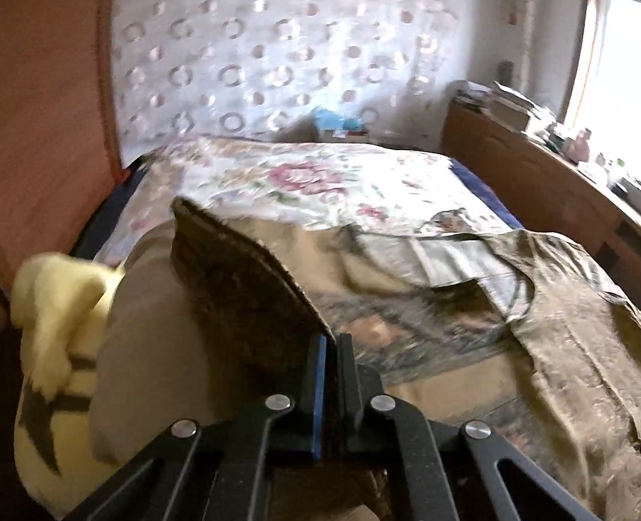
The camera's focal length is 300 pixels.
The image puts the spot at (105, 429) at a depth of 13.3 centimeters.
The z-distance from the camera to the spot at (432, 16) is 149.3 centimeters.
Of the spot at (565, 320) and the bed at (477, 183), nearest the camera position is the spot at (565, 320).
